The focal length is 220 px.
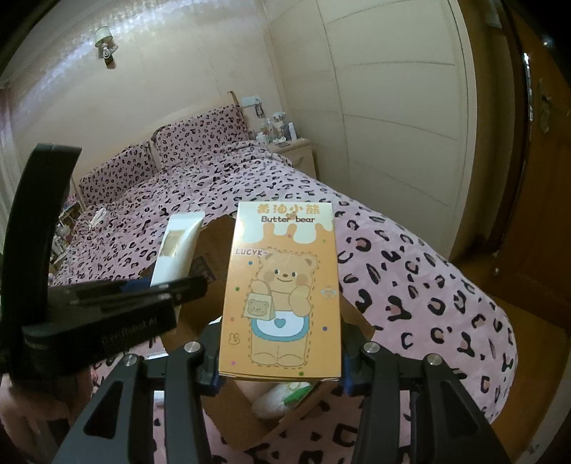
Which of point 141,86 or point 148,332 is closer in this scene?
point 148,332

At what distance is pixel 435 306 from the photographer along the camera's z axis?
0.948ft

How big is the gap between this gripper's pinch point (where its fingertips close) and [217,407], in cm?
13.0

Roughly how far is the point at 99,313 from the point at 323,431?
288 mm

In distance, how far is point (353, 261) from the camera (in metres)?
0.39

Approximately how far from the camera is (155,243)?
62.7 centimetres

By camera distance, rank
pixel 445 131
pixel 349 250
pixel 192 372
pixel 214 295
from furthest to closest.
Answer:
pixel 445 131 → pixel 349 250 → pixel 214 295 → pixel 192 372

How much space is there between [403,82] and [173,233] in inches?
39.13

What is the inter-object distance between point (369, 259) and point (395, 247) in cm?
6.8

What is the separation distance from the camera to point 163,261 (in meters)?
0.16

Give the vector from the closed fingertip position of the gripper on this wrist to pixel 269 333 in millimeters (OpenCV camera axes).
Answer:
(-5, -6, -57)

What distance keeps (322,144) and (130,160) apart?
1496mm

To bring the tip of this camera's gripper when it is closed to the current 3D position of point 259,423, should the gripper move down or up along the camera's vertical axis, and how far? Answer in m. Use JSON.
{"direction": "down", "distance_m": 0.174}

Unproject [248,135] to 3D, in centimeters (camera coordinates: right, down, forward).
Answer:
(-26.8, -92.6, 164.4)

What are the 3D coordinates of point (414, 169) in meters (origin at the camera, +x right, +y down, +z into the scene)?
(0.613, -0.353, 0.823)

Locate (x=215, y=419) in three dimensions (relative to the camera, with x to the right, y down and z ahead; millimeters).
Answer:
(-53, 140, 131)

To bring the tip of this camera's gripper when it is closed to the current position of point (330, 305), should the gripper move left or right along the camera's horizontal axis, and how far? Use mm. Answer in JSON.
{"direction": "right", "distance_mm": 17}

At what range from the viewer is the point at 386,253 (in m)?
0.39

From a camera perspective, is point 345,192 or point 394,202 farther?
point 345,192

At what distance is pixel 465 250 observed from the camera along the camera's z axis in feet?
2.87

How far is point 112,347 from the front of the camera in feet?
0.21

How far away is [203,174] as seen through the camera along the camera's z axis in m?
1.03

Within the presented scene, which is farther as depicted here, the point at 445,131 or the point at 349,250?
the point at 445,131

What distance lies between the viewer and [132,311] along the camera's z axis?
76 millimetres

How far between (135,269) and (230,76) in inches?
67.27

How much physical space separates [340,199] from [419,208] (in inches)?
24.00

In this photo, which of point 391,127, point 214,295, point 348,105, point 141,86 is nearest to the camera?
point 214,295
